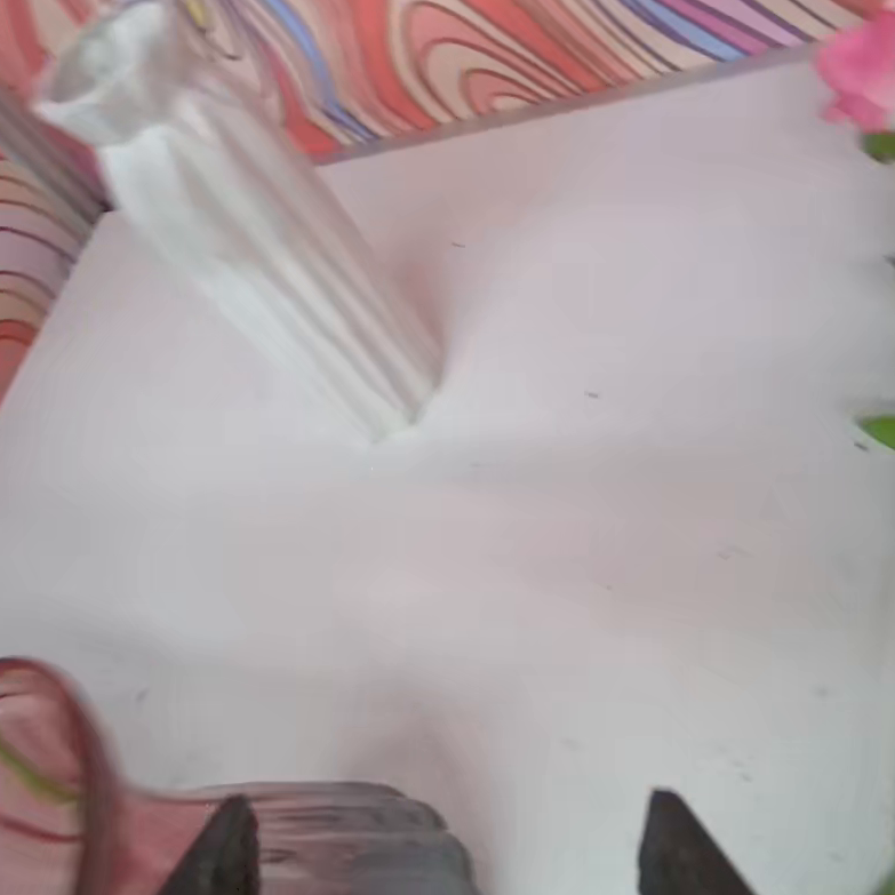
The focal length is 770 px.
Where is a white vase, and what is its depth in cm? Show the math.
Pixel: (216, 188)
Edge pixels: (188, 276), (314, 168)
Apparent size = sqrt((314 - 188)**2 + (276 - 168)**2) = 166 px
True size ~ 7.5 cm
Distance = focal length * true size / apparent size = 770 * 7.5 / 166 = 34.8 cm
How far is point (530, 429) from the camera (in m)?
0.420
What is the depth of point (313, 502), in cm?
46.4
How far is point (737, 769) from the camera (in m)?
0.297
